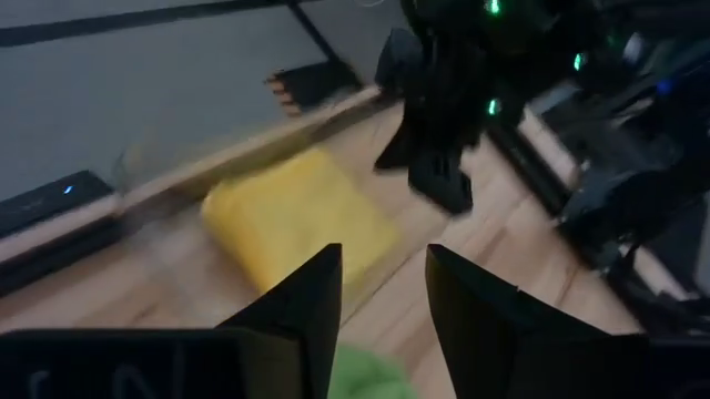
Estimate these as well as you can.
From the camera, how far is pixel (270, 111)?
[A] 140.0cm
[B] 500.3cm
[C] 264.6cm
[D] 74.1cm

A

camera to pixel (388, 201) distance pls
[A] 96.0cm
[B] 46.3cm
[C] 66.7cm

B

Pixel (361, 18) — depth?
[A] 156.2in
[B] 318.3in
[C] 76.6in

C

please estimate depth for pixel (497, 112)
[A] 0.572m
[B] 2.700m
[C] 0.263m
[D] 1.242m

C

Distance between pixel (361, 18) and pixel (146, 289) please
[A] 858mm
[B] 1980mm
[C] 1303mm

B

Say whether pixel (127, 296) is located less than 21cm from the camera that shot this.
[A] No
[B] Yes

A

